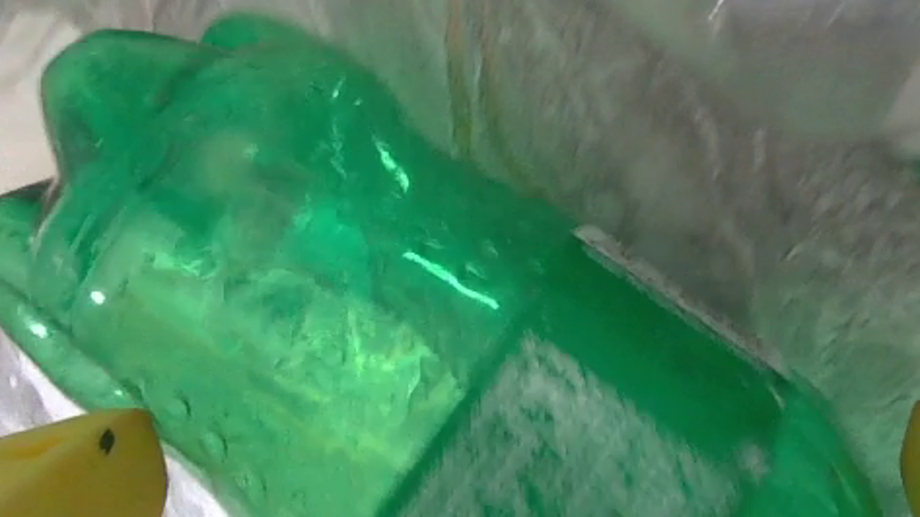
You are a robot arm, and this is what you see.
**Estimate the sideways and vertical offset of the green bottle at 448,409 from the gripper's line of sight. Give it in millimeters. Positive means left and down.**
9, -13

